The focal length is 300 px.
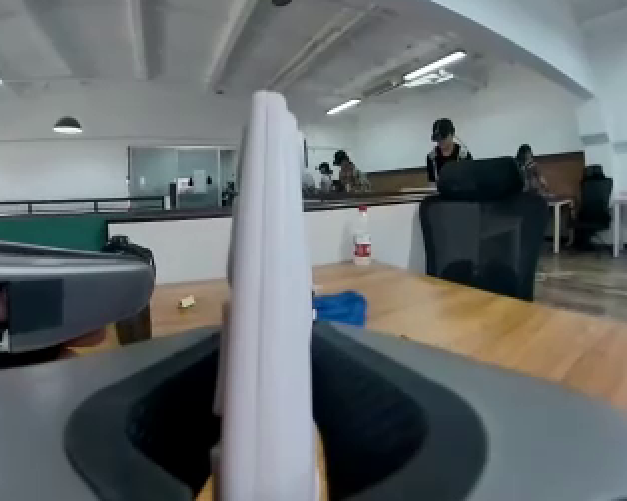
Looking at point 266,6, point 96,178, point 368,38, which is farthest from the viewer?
point 96,178

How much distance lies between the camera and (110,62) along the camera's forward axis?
3.864 m

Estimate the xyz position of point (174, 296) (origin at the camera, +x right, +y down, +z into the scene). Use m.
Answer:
(-0.378, 0.139, 0.792)

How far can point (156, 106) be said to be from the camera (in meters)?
4.930

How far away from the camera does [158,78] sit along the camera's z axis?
182.03 inches

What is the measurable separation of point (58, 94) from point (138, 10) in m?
3.003

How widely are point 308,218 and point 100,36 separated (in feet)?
15.671

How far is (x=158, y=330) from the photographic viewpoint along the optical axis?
0.597 metres

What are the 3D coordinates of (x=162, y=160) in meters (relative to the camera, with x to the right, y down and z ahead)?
(-2.957, -1.681, 5.237)

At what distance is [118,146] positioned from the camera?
4.822 m

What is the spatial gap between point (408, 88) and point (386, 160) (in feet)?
4.898

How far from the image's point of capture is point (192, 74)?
4882 millimetres

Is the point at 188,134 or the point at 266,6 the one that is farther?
the point at 188,134

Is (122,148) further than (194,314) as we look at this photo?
Yes

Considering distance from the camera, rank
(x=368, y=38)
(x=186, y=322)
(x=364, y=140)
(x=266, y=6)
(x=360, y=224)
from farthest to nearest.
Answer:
(x=364, y=140), (x=368, y=38), (x=266, y=6), (x=360, y=224), (x=186, y=322)

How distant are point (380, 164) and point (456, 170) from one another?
5117 millimetres

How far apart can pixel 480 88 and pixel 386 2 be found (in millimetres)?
3844

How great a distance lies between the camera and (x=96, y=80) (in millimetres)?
4269

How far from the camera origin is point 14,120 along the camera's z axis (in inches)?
148.23

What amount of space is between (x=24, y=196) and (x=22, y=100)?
191.9 centimetres

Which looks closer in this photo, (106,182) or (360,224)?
(360,224)

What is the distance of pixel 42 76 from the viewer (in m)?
3.599

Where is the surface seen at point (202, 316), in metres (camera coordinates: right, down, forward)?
(-0.254, 0.161, 0.685)
